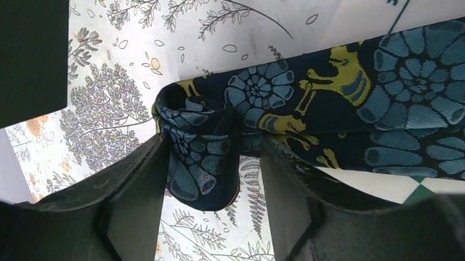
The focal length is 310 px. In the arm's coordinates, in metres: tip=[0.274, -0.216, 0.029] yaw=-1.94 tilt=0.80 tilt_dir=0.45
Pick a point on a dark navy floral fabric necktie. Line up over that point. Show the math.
Dark navy floral fabric necktie: at (397, 103)
Going straight down, the gripper lands at: (214, 140)
Gap right in the image ≈ 0.071 m
Gap up in the image ≈ 0.033 m
Image right, in the arm's axes = (cos(yaw), sin(yaw)) = (cos(-1.94), sin(-1.94)) = (-0.361, -0.933)
Image up, in the arm's axes = (-sin(yaw), cos(yaw)) = (0.933, -0.361)
Move = gap right × image right + gap up × image up = 0.071 × (-0.361, -0.933) + 0.033 × (0.933, -0.361) = (0.005, -0.078) m
Target = tip + move = (0.274, -0.216) + (0.005, -0.078) = (0.279, -0.294) m
Length of the move = √(0.005² + (-0.078)²) = 0.078 m
Lined up before the move (within 0.02 m)? 0.078 ≥ 0.02, so no
